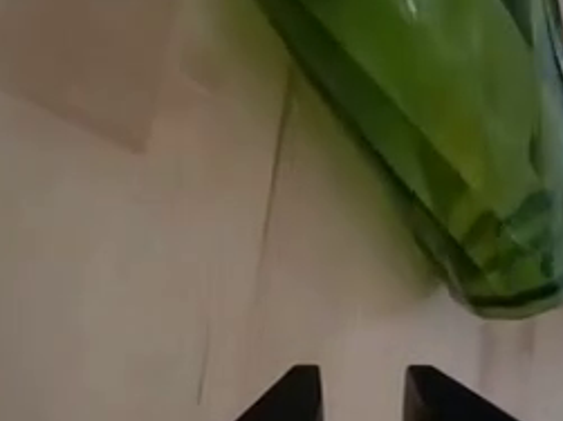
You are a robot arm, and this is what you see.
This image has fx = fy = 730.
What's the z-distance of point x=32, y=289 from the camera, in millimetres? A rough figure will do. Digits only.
172

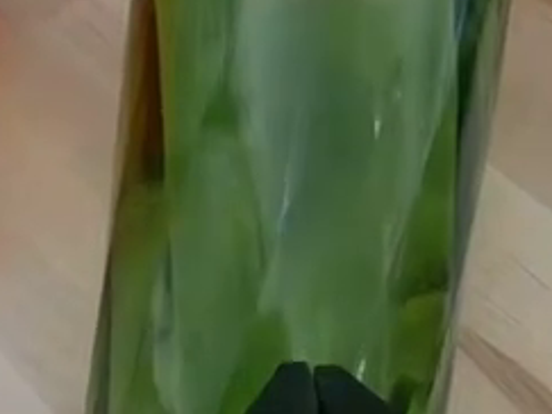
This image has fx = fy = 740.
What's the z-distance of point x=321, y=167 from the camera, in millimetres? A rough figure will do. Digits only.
116

